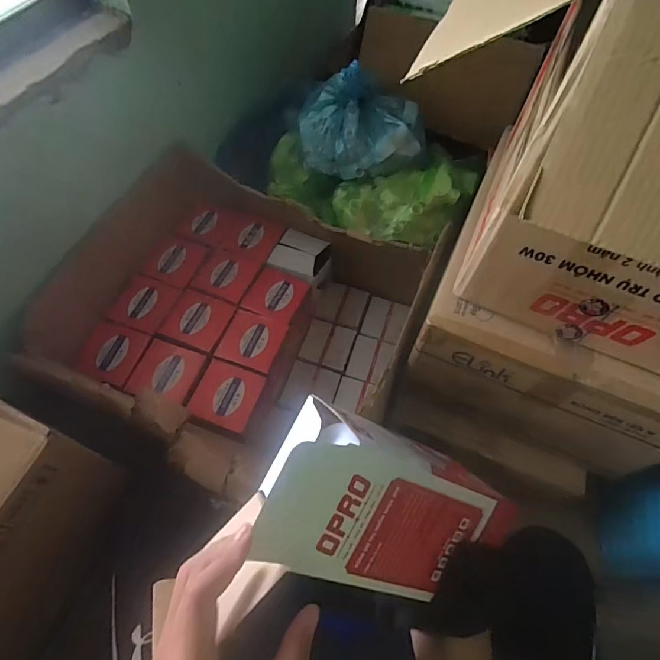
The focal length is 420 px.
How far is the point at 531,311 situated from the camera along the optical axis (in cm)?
55.8

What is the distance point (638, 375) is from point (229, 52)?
3.276 ft

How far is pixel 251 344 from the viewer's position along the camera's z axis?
0.861 meters

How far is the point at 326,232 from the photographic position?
1.097 m

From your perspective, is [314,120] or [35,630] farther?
[314,120]

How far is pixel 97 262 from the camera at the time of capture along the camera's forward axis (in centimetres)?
82.9

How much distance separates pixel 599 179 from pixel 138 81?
0.832 metres

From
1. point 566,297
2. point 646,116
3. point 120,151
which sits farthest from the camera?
point 120,151

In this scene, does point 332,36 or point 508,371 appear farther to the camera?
point 332,36

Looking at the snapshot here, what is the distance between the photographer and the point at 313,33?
103.1cm

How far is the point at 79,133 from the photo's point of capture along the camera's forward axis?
2.381 feet

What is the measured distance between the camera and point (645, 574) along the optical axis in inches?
28.45

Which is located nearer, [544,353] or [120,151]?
[544,353]

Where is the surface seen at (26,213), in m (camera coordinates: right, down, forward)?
(-0.476, -0.183, 0.659)

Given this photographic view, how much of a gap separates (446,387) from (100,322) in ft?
2.223

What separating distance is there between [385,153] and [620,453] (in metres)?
0.655

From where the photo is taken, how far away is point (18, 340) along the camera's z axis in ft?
2.227

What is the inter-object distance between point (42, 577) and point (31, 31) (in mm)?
852

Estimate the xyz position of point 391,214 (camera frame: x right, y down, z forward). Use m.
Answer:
(0.128, -0.240, 0.876)

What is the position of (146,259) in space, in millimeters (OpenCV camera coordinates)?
(-409, -158, 939)

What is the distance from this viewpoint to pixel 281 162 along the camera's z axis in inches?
38.67

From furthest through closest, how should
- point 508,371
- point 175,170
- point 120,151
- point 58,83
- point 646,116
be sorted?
1. point 175,170
2. point 120,151
3. point 58,83
4. point 508,371
5. point 646,116

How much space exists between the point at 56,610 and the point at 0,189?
2.095 ft
